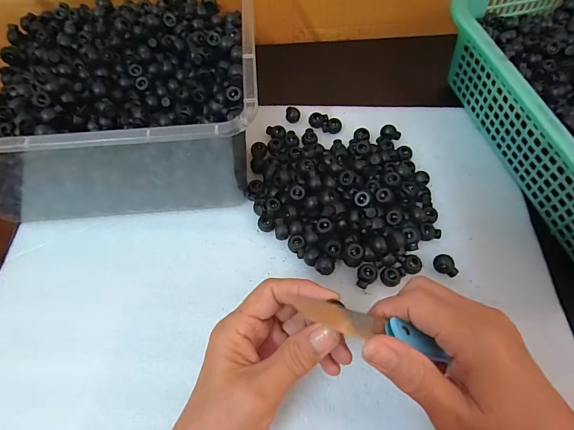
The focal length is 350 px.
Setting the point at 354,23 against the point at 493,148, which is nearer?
the point at 493,148

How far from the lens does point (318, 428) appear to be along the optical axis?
27.2 centimetres

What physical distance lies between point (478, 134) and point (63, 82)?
445 mm

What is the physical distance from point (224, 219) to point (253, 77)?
0.509ft

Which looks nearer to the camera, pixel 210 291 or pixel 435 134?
pixel 210 291

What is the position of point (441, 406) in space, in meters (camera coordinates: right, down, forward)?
(0.080, 0.099, 0.180)

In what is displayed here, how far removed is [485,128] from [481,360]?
291 millimetres

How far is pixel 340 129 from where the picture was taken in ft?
1.341

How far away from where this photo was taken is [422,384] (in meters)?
0.181

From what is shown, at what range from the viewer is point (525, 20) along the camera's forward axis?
1.342ft

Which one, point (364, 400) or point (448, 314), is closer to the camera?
point (448, 314)

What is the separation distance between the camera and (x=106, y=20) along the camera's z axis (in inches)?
15.62

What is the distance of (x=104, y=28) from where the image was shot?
395 millimetres

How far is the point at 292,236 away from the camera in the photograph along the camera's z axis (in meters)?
0.336

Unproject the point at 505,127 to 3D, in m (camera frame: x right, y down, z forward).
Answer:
(0.223, -0.089, 0.356)

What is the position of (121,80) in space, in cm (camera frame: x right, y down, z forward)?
(-18.1, -14.8, 38.4)

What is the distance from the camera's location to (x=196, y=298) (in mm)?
322

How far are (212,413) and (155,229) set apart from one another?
0.673 feet

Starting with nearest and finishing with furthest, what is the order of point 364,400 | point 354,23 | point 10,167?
point 364,400 < point 10,167 < point 354,23

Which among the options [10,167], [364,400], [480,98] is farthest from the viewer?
[480,98]

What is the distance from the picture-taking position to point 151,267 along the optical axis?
0.337 m

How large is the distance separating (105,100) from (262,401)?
1.079ft

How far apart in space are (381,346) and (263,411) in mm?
79
